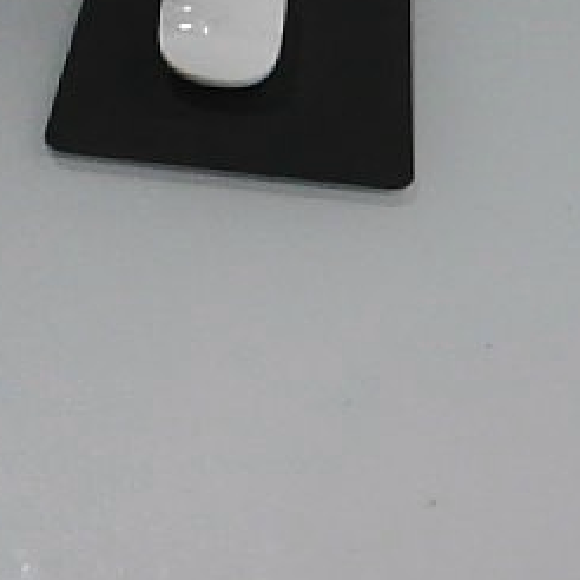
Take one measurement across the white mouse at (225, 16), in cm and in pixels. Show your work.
True size ≈ 5.8 cm
Edges: (160, 9), (284, 24)
Size in pixels = √((284 − 160)² + (24 − 9)²) = 125 px
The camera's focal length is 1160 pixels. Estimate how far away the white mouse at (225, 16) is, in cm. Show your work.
Distance from the camera = focal length × true size / size in pixels = 1160 × 5.8 / 125 = 53.8 cm
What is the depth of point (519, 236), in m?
0.52
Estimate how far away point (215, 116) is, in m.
0.54
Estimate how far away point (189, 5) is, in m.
0.55
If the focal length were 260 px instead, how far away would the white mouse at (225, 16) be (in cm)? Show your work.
Distance from the camera = focal length × true size / size in pixels = 260 × 5.8 / 125 = 12.1 cm
